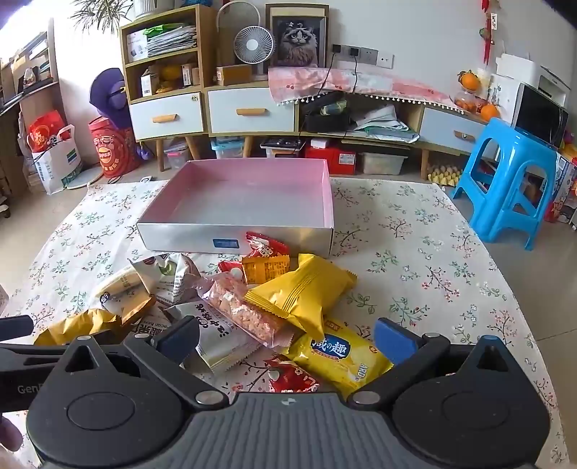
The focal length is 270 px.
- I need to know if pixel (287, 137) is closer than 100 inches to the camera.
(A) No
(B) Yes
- (B) Yes
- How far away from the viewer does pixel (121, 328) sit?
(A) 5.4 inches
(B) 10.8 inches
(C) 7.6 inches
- (C) 7.6 inches
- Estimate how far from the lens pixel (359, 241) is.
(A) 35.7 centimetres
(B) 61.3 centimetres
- (A) 35.7 centimetres
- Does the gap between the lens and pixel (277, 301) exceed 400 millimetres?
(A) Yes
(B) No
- (B) No
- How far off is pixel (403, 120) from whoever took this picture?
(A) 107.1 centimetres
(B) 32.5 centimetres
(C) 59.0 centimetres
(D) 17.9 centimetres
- (A) 107.1 centimetres
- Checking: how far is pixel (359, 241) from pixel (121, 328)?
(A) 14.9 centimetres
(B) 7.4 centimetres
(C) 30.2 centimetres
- (C) 30.2 centimetres
